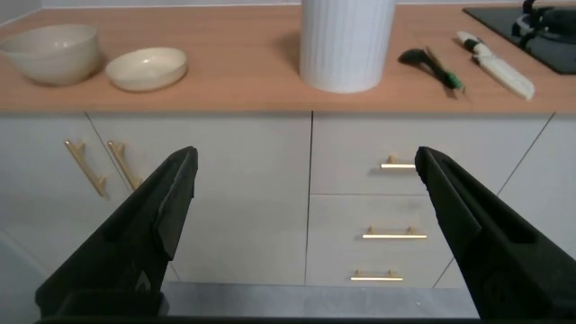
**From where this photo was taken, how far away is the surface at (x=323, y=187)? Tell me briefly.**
53.4 centimeters, roughly.

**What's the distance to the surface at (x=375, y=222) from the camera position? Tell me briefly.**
Around 60.2 centimeters.

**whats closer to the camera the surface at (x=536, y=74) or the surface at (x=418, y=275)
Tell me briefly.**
Closer: the surface at (x=536, y=74)

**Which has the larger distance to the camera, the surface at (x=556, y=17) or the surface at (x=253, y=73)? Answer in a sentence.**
The surface at (x=556, y=17) sits farther back.

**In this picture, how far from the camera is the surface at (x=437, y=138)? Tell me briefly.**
Estimated at 45.2 centimeters.

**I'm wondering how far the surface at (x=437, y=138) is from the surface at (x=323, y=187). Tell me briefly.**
Just about 20.4 centimeters.

